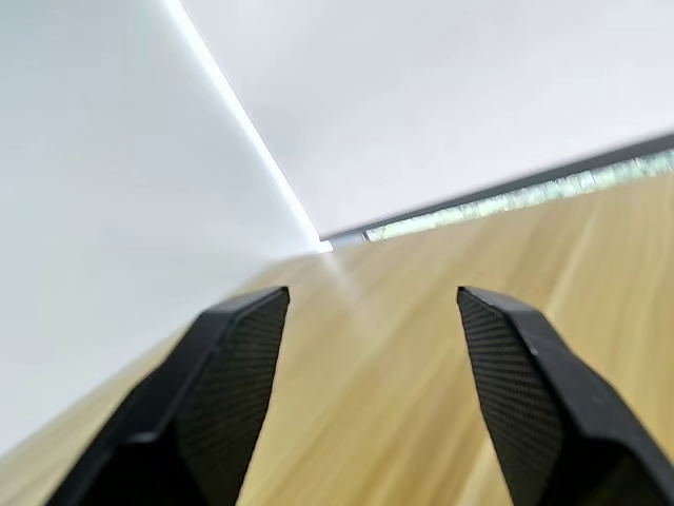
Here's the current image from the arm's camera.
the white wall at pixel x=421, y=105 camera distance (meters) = 0.556
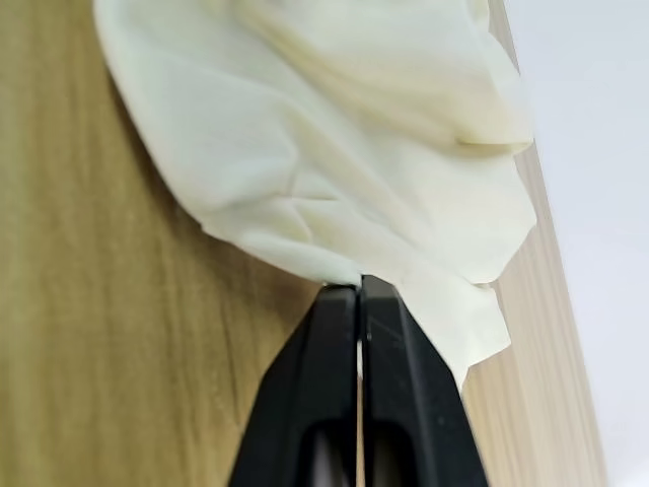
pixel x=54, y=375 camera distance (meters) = 0.075
